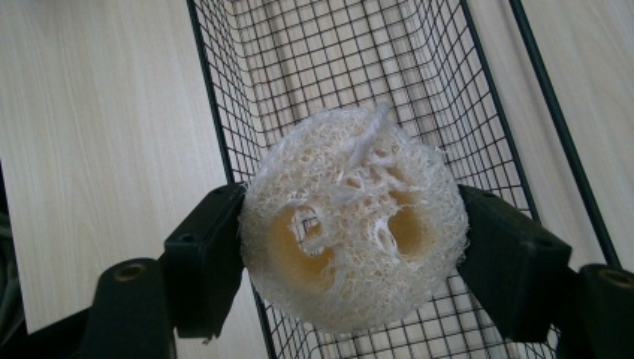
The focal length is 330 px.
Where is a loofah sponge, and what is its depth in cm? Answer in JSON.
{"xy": [353, 217], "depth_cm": 7.2}
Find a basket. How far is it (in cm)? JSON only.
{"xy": [302, 56], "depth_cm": 26.2}
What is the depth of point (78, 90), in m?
0.29
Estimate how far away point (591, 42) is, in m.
0.23
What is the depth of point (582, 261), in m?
0.22
